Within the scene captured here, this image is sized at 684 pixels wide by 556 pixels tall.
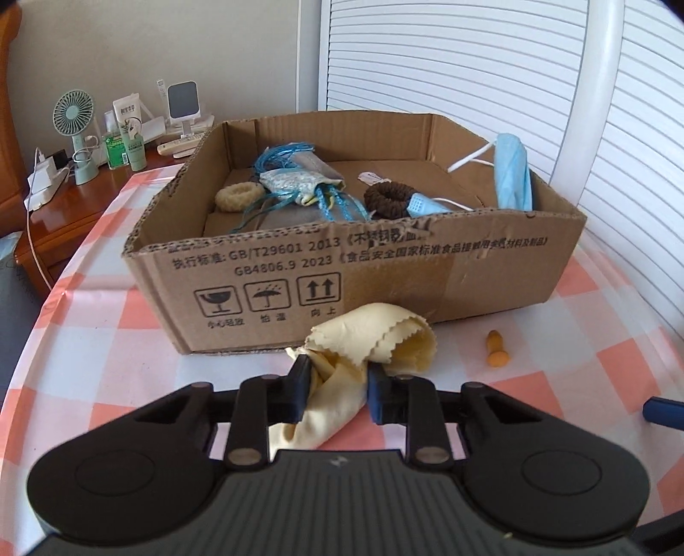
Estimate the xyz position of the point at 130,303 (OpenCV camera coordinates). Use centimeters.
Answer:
(-15.1, 1.2, 19.4)

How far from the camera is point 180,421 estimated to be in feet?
0.225

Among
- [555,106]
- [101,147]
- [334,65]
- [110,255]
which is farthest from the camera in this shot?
[334,65]

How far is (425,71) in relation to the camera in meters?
0.507

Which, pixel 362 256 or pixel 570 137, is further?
pixel 570 137

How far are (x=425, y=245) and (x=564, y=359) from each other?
0.442 feet

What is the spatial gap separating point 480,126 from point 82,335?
60.4 cm

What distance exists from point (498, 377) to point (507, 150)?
14.9cm

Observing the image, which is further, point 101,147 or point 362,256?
point 101,147

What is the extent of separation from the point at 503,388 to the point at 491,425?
11.1 cm

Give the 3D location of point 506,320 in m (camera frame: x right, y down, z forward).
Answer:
(0.114, 0.023, 0.197)

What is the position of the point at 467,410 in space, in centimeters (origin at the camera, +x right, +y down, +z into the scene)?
(3.7, 3.6, 8.3)

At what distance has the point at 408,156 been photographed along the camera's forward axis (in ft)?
1.182

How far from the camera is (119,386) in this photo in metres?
0.149

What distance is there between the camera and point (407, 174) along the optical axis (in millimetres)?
328

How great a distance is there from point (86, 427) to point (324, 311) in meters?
0.157

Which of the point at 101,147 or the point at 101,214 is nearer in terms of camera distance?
the point at 101,214

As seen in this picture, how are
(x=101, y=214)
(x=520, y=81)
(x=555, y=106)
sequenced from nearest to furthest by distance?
1. (x=555, y=106)
2. (x=520, y=81)
3. (x=101, y=214)

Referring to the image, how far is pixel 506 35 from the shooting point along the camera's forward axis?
0.331 m

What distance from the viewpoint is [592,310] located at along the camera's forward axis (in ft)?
0.663

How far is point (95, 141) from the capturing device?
0.494 meters

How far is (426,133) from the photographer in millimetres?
343

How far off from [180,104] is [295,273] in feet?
1.986
